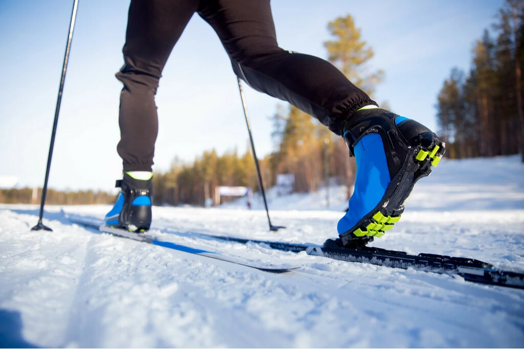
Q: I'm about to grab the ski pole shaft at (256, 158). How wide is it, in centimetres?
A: 1.7
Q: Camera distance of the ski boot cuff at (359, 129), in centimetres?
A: 71.2
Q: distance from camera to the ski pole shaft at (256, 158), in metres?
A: 1.445
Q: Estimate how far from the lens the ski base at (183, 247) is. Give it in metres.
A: 0.814
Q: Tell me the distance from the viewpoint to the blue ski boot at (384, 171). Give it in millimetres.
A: 666
